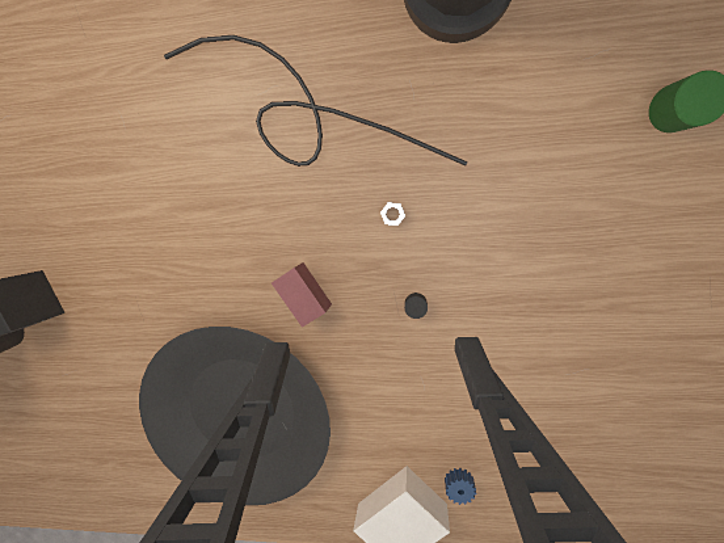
Prompt: Distance, the block at (302, 294) to the cap at (416, 306)? I need it in inches. Number only.
Response: 4.1

Prompt: From the gear at (459, 485), how far is the nut at (384, 214)? I need it in inches. Number only.
Response: 11.1

Prompt: Need to know how much deeper pixel (179, 398) is than the nut at (384, 214). I need it in inches. Number only.
Response: 3.0

Prompt: I'd like to know the distance between the plate at (207, 391) and the box at (402, 518). I need it in inches. Number only.
Response: 9.5

